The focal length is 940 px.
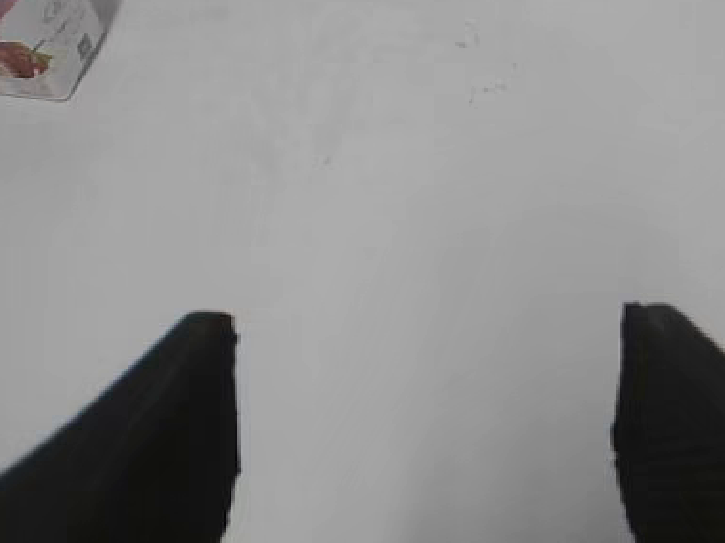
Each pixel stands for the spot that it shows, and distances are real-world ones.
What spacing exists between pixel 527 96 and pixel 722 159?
9.6 centimetres

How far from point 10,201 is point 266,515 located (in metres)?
0.191

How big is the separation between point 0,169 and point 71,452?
1.285 feet

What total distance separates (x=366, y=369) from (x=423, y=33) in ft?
0.622

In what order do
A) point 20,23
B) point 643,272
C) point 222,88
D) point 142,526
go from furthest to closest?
point 222,88
point 20,23
point 643,272
point 142,526

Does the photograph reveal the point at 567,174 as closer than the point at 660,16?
Yes

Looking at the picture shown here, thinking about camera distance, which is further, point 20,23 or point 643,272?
point 20,23

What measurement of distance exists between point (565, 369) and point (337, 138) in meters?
0.154

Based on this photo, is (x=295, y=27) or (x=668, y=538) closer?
(x=668, y=538)

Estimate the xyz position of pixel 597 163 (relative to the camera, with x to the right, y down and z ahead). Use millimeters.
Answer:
(108, -49, 423)

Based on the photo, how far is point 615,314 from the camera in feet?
1.255

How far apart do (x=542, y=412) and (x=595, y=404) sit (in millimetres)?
21

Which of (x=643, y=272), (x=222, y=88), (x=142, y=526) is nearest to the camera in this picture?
(x=142, y=526)

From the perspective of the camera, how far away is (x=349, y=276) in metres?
0.403

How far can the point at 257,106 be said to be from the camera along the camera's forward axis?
45.7 cm

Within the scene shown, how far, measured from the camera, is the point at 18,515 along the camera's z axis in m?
0.079

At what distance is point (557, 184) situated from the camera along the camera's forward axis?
0.418 meters

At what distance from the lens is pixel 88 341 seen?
39.7 cm

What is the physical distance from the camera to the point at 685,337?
0.106 metres

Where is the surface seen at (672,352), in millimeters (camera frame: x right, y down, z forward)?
(34, 9, 102)

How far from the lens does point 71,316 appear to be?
1.327ft

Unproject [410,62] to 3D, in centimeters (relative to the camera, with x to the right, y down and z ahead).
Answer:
(2.4, -10.5, 46.4)

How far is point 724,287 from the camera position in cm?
38.5
